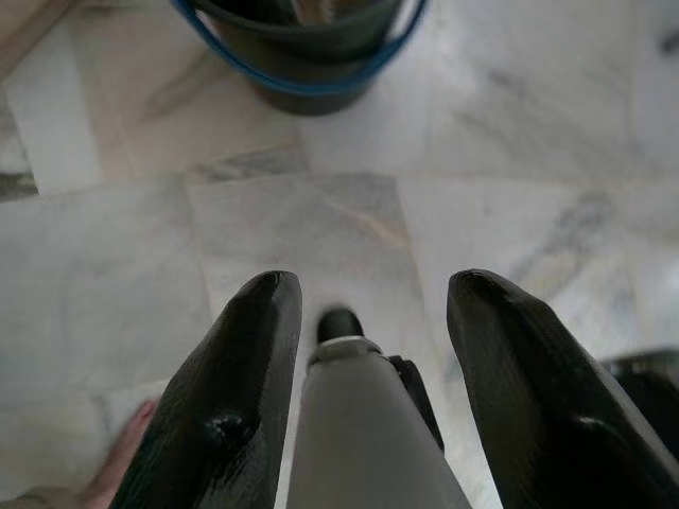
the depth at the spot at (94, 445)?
0.659 metres from the camera.
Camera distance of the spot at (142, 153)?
Looks like 0.677 metres.
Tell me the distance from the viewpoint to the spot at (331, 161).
Looks like 0.675 metres.
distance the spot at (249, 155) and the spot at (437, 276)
0.349 metres
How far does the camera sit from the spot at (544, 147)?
The depth is 0.683 metres.
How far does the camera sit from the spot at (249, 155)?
The camera is 0.675 metres from the spot at (249, 155).
